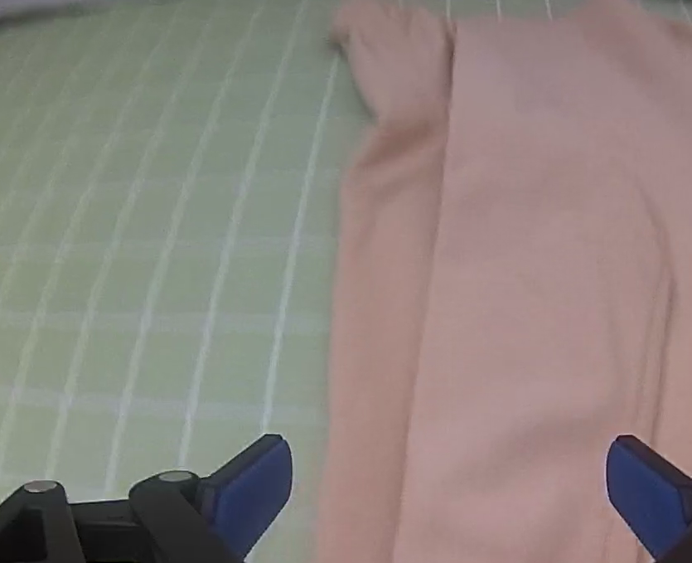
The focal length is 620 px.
how far away is the green grid mat at pixel <118, 227> from the camera in this shot
A rough figure will do. Tell me briefly. The green grid mat at pixel <118, 227> sits about 14 inches away.
Report the depth value at point <367, 151>. A rough figure will do. Tell me briefly. Roughly 13 inches.
I want to know how far point <394, 499> is from the camera. A rough figure will do. Tell me briefly. Close to 9 inches.
is the camera less than 30 inches away from point <437, 41> yep
I'd like the distance from the camera to point <124, 242>. A rough figure will do. Tell me briefly. Point <124, 242> sits about 14 inches away.
Point <25, 526> and point <446, 524>: which one is nearer to the camera? Tell me briefly. Point <25, 526> is in front.
